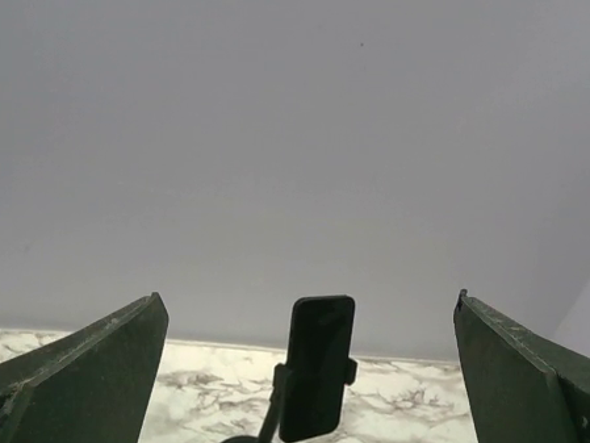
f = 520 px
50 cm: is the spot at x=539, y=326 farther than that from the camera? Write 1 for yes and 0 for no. 1
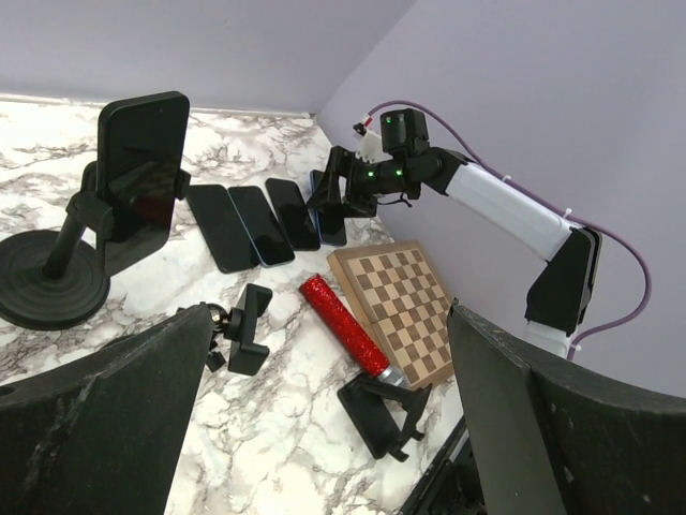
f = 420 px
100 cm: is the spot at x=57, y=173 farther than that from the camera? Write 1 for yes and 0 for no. 0
